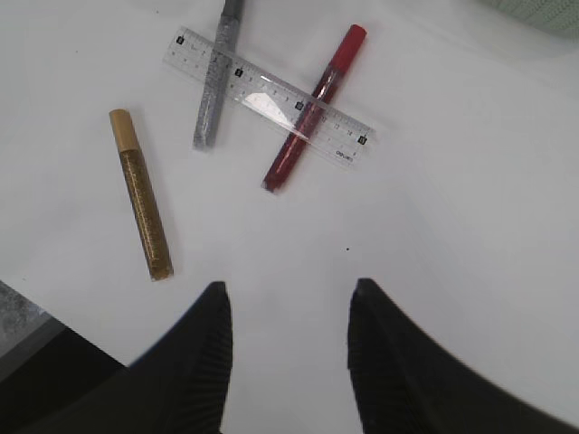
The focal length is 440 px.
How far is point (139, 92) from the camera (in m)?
0.342
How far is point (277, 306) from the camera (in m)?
0.320
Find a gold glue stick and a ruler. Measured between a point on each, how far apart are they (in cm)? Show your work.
Gold glue stick: at (139, 187), depth ≈ 32.6 cm
Ruler: at (340, 137), depth ≈ 30.4 cm
Difference across the image ≈ 14.9 cm
Depth difference = 32.6 - 30.4 = 2.2 cm
Straight-line distance = √(difference across the image² + depth difference²) = √(14.9² + 2.2²) = 15.1 cm
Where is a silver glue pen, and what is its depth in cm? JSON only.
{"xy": [228, 29], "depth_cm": 32.0}
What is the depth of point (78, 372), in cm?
59.0
